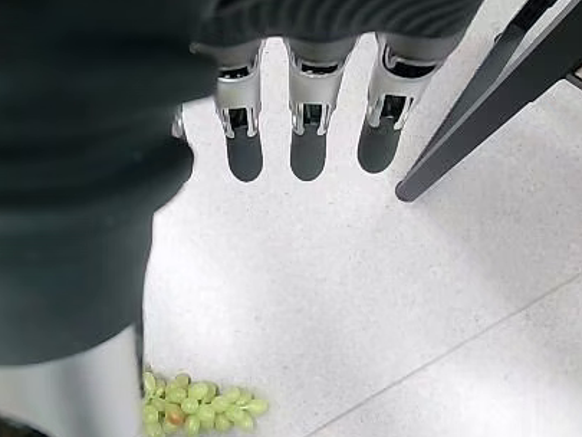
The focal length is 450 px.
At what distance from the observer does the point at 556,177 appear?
741 mm

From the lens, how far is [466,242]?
693 mm

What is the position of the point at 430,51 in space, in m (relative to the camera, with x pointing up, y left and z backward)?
(0.039, -0.033, -0.121)

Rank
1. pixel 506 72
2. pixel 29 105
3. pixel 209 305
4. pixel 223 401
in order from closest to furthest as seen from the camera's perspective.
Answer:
pixel 29 105 < pixel 506 72 < pixel 223 401 < pixel 209 305

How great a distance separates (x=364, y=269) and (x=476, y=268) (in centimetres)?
16.2

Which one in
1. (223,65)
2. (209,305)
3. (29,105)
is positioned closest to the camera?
(29,105)

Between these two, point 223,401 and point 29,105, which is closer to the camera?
point 29,105

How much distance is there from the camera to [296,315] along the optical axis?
0.630 m

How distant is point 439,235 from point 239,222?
0.963 ft

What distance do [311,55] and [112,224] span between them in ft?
0.341

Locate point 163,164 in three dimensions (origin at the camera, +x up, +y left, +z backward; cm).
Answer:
(0.7, 1.7, -6.0)

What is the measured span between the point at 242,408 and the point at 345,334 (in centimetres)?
17.8

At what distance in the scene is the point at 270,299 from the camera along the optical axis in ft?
2.075

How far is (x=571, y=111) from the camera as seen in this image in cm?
77.9

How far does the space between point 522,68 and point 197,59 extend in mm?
387

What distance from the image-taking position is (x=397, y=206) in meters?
0.699

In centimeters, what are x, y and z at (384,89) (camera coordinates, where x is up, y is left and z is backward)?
(3.8, -2.7, -14.7)

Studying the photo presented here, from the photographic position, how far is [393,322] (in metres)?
0.643

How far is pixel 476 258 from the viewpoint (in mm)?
687

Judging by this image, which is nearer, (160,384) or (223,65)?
(223,65)

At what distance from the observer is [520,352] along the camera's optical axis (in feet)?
2.129

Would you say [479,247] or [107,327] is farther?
[479,247]
